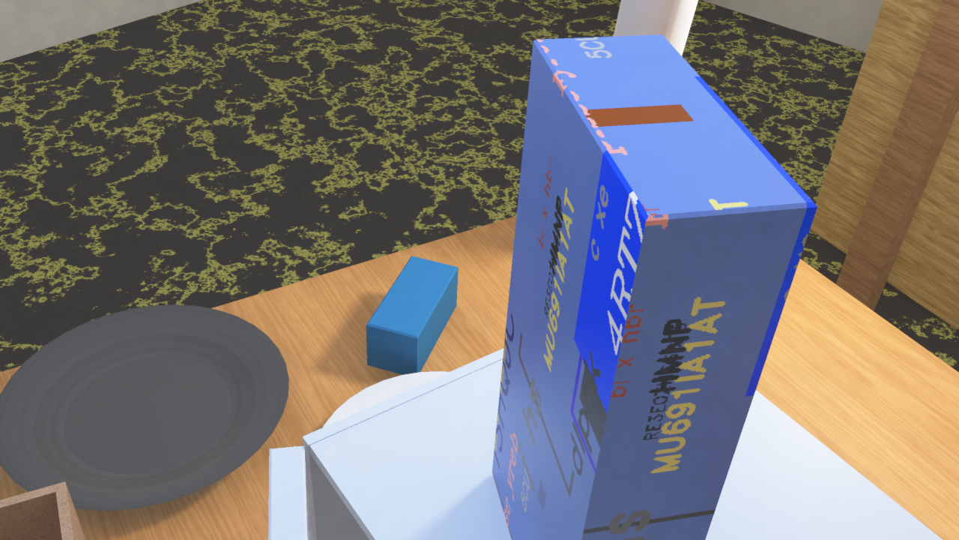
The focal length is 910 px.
* **the plate @ (142,406) distance from viewpoint (centimetres):** 71.5
* **the block @ (412,316) range from camera (centimetres):** 75.1
* **the box @ (635,294) depth value (centimetres):** 19.5
* **spatial distance the surface at (593,13) to the plate @ (142,406) (centimetres):** 293.0
* **the surface at (85,317) depth value (centimetres):** 189.6
